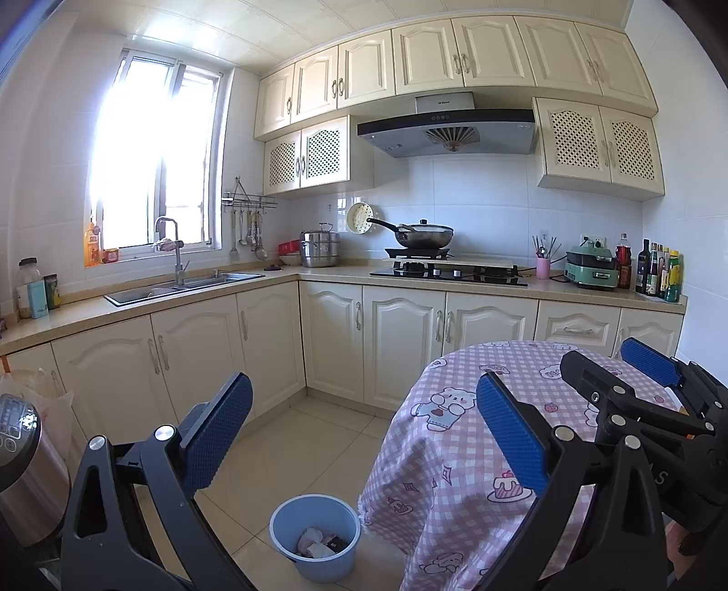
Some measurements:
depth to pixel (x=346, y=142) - 1.53 meters
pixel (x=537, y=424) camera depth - 0.08 meters
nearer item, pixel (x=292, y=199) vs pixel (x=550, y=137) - pixel (x=550, y=137)
